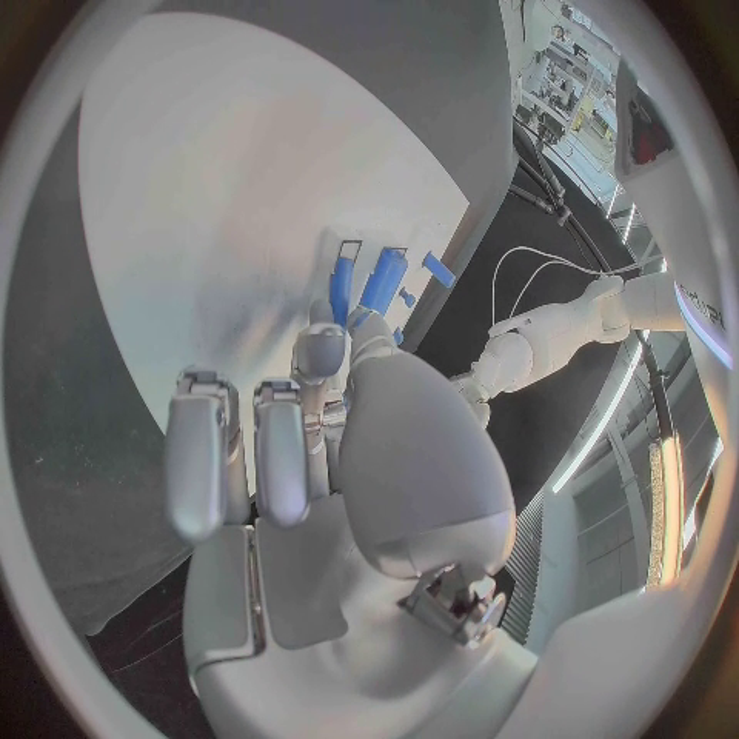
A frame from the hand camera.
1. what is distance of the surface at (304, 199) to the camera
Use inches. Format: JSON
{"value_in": 3.4}
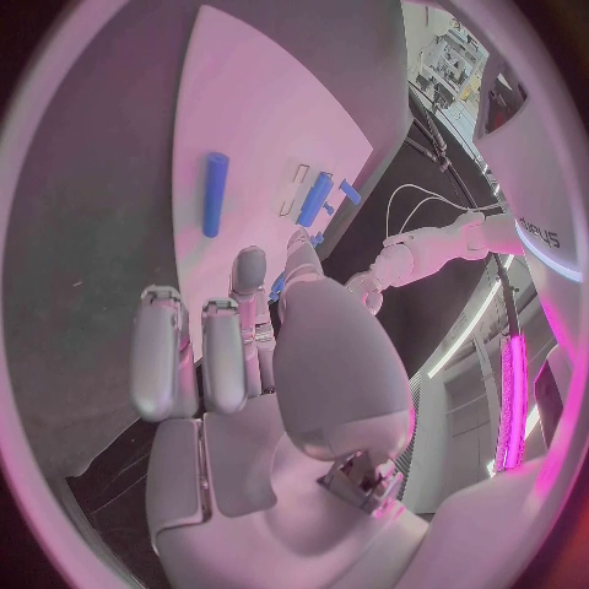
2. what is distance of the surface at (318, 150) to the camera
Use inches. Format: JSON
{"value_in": 6.6}
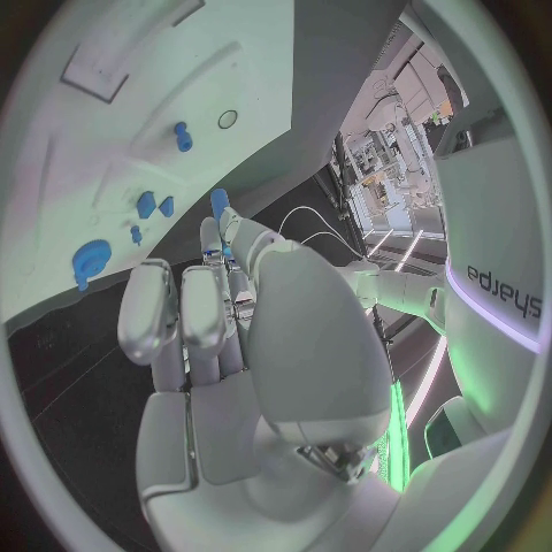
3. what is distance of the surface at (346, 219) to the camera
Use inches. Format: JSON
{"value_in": 25.3}
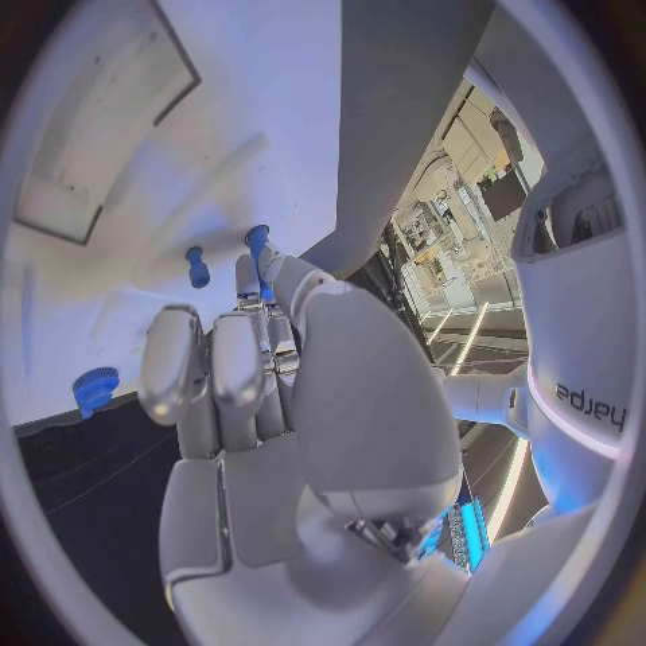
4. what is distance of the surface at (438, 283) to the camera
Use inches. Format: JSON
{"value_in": 114.7}
